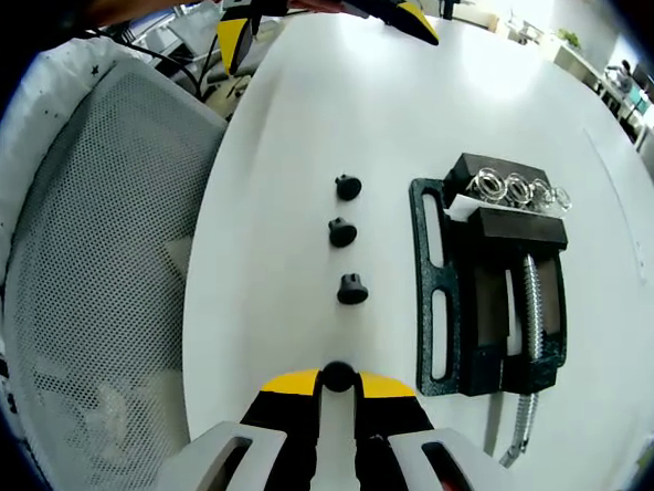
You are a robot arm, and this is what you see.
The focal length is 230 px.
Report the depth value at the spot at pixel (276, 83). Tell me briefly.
That's 0.243 meters.
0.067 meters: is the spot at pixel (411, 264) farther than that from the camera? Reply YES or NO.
YES
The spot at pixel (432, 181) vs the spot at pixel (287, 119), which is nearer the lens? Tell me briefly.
The spot at pixel (432, 181) is in front.
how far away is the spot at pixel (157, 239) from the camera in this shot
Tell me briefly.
That's 0.170 meters.
